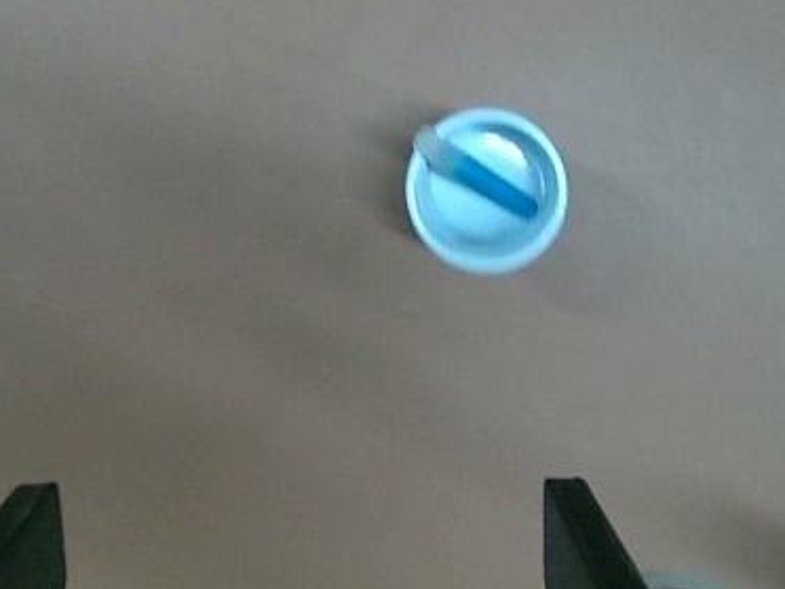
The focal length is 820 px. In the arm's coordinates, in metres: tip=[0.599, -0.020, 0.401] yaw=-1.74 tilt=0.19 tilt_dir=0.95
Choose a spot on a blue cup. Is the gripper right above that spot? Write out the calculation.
Blue cup: at (454, 241)
Going straight down, the gripper lands at: (436, 260)
Error right in the image ≈ 0.015 m
Error up in the image ≈ 0.018 m
Image right, in the arm's axes = (cos(yaw), sin(yaw)) = (cos(-1.74), sin(-1.74)) = (-0.168, -0.986)
Image up, in the arm's axes = (-sin(yaw), cos(yaw)) = (0.986, -0.168)
Move = error right × image right + error up × image up = 0.015 × (-0.168, -0.986) + 0.018 × (0.986, -0.168) = (0.015, -0.018) m
New position = tip + move = (0.599, -0.020) + (0.015, -0.018) = (0.614, -0.038) m
Distance to move = √(0.015² + (-0.018)²) = 0.023 m
Lined up (within 0.02 m)? 0.023 ≥ 0.02, so no
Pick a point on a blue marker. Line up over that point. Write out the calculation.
Blue marker: at (486, 178)
Going straight down, the gripper lands at: (436, 260)
Error right in the image ≈ 0.035 m
Error up in the image ≈ 0.058 m
Image right, in the arm's axes = (cos(yaw), sin(yaw)) = (cos(-1.74), sin(-1.74)) = (-0.168, -0.986)
Image up, in the arm's axes = (-sin(yaw), cos(yaw)) = (0.986, -0.168)
Move = error right × image right + error up × image up = 0.035 × (-0.168, -0.986) + 0.058 × (0.986, -0.168) = (0.051, -0.044) m
New position = tip + move = (0.599, -0.020) + (0.051, -0.044) = (0.650, -0.064) m
Distance to move = √(0.051² + (-0.044)²) = 0.067 m
Lined up already (within 0.02 m)? 0.067 ≥ 0.02, so no
